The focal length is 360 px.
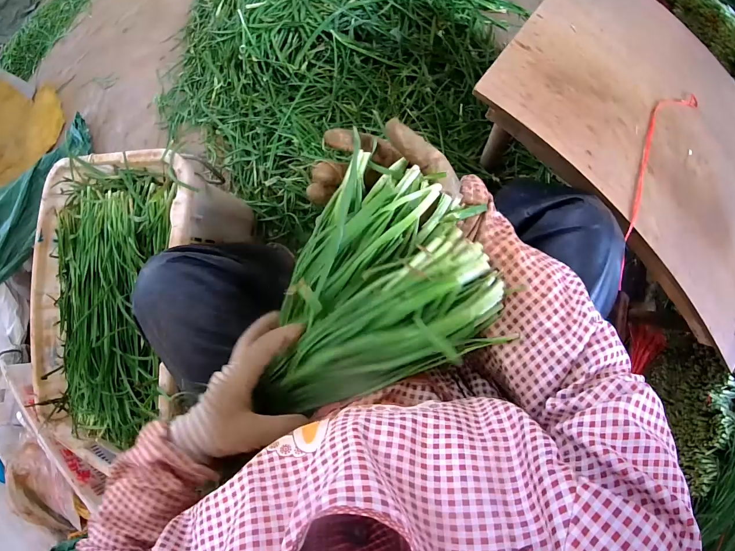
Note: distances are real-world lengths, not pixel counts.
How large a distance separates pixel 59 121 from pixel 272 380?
1.560m

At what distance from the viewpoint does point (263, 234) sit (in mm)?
850

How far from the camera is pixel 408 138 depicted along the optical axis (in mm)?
286

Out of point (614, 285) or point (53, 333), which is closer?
point (614, 285)

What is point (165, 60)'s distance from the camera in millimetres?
912

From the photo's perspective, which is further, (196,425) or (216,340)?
(216,340)

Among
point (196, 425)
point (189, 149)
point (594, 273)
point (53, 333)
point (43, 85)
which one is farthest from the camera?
point (43, 85)

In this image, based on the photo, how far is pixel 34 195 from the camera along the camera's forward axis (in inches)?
32.42

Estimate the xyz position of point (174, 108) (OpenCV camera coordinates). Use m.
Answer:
(-0.578, -0.523, 0.894)

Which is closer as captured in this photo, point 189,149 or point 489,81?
point 489,81

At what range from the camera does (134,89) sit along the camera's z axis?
0.923 m

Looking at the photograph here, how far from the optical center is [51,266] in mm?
602

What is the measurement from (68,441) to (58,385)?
169mm

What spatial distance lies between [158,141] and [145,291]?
0.770m

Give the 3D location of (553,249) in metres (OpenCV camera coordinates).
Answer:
(0.216, -0.030, 0.372)

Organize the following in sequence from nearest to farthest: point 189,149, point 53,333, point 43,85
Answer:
point 53,333 < point 189,149 < point 43,85

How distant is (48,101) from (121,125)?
2.172 ft

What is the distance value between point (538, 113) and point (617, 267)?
205 mm

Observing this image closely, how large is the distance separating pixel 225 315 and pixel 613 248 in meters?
0.462

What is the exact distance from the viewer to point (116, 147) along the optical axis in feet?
3.055

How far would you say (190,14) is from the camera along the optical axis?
0.886 meters

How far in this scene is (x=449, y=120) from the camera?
693 mm

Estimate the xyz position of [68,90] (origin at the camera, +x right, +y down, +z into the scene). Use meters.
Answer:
(-1.280, -0.842, 0.990)
